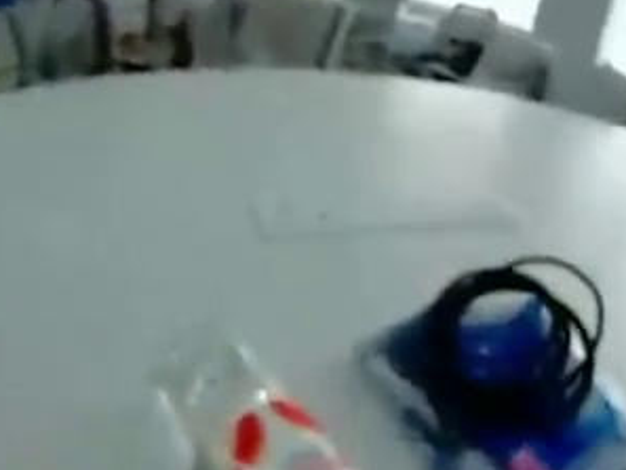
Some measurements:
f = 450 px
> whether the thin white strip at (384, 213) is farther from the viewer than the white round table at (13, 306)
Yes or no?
yes
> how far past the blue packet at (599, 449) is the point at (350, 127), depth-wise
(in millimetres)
444 millimeters
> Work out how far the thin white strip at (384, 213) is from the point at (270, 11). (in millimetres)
1047 millimeters
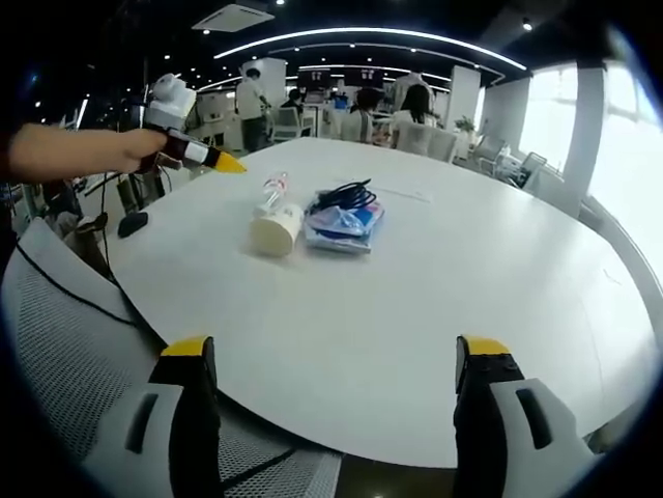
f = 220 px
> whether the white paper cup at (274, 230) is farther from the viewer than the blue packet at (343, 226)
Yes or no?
no
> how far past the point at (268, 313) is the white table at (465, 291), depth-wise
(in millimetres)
40 millimeters
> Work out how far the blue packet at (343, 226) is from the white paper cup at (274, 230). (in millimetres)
115 millimeters
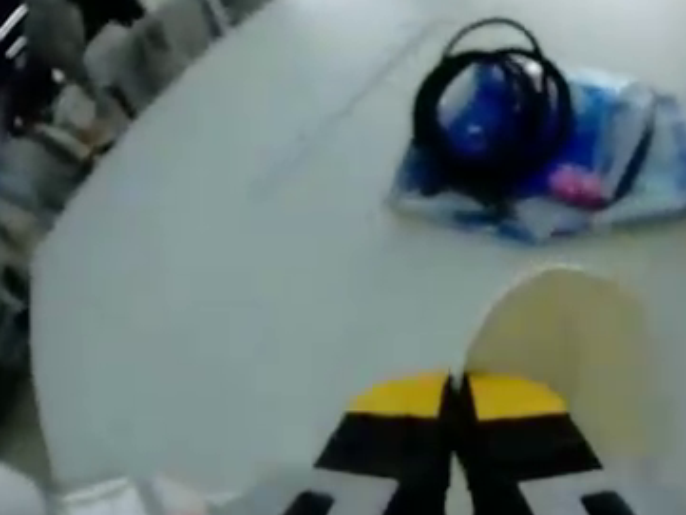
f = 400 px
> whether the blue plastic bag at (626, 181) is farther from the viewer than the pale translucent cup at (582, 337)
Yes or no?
yes
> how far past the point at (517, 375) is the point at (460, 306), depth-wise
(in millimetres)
115 millimeters
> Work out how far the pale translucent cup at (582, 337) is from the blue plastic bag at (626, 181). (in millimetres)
140 millimeters
